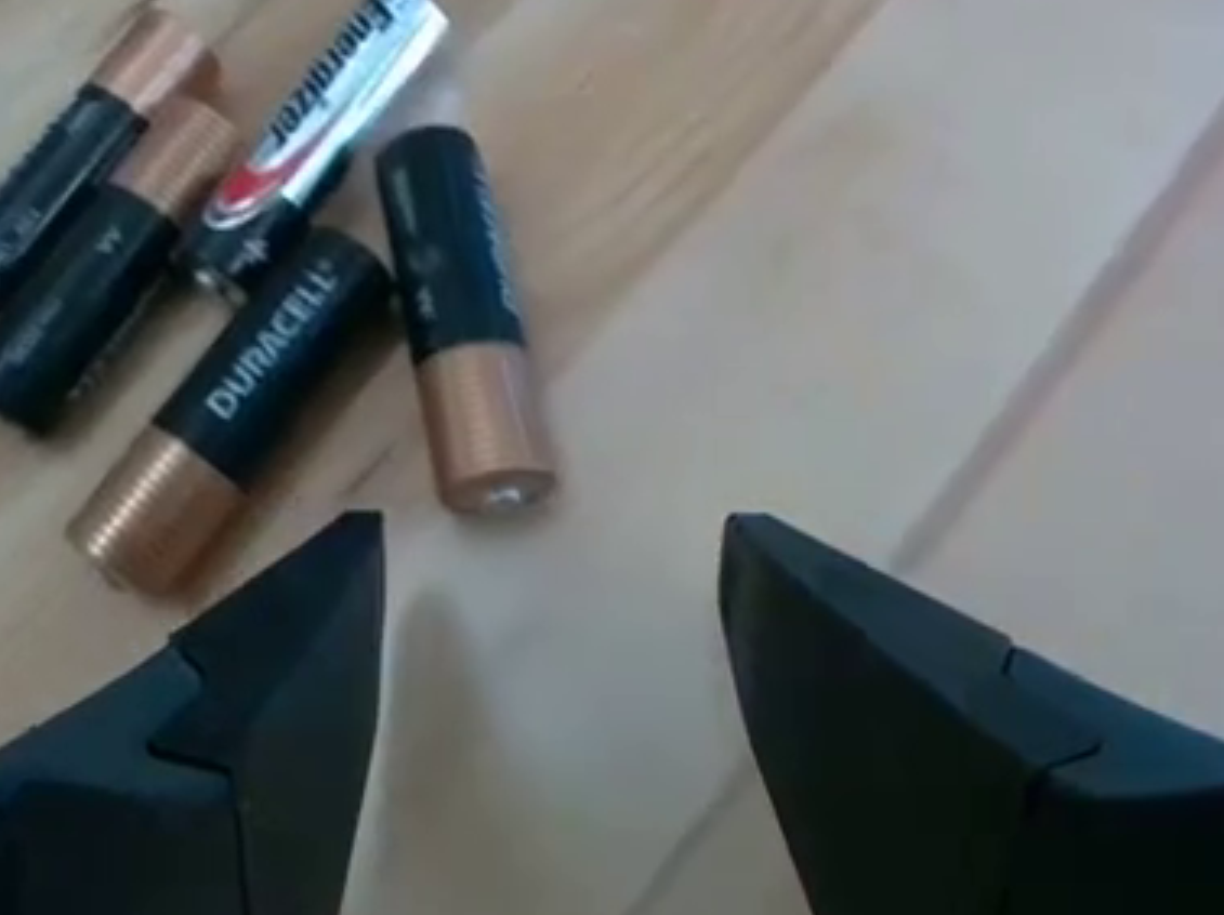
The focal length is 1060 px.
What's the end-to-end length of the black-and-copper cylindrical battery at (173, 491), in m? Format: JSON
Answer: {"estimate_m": 0.048}
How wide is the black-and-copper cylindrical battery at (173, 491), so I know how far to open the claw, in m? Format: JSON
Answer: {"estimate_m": 0.013}
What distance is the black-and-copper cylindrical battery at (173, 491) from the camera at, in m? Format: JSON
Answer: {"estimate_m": 0.120}
